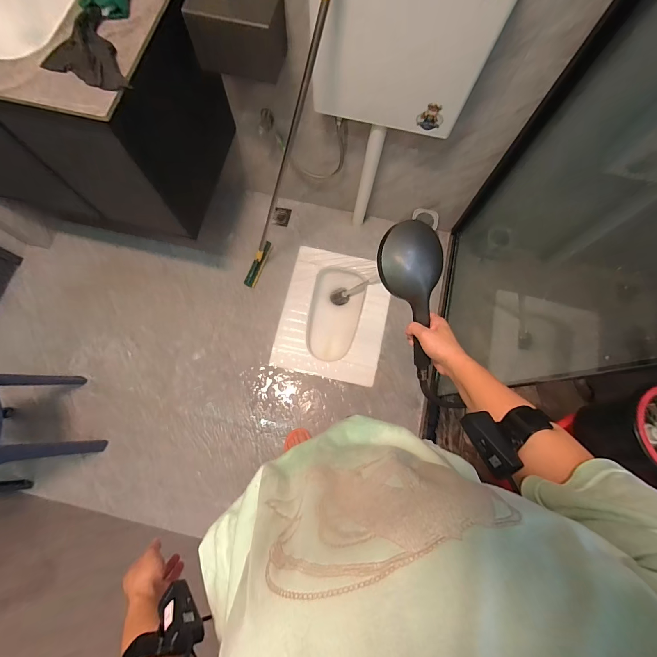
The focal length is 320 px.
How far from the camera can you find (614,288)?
1321 mm

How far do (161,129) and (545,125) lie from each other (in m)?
0.996

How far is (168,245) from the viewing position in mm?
1421

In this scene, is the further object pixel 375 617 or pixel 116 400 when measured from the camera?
pixel 116 400

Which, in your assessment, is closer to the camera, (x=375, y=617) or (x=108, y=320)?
(x=375, y=617)

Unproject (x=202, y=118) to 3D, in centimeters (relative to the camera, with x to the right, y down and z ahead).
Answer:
(-34.6, -57.8, 88.3)

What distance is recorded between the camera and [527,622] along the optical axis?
0.149 meters

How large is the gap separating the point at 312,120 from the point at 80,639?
1.393 metres

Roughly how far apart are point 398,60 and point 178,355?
3.977ft

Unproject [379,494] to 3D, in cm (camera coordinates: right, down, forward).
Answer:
(4.1, 13.3, 25.7)

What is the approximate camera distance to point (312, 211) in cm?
149.9

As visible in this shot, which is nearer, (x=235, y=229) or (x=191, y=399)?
(x=191, y=399)

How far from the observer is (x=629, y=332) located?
1350 mm

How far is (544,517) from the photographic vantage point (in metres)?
0.195

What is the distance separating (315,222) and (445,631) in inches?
58.18

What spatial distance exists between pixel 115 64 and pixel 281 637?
90.6 centimetres

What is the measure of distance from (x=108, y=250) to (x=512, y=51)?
1577 mm

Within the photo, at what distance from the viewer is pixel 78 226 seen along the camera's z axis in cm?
139.6

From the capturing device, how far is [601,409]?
2.862 feet

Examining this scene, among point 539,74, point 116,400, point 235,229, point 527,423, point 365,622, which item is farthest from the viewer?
point 235,229

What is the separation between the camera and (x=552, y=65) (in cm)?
74.7

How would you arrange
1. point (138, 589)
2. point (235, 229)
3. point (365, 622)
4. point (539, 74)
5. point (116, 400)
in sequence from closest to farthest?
point (365, 622) < point (138, 589) < point (539, 74) < point (116, 400) < point (235, 229)

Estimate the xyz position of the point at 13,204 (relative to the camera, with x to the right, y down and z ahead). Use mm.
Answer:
(-1189, -470, 1211)
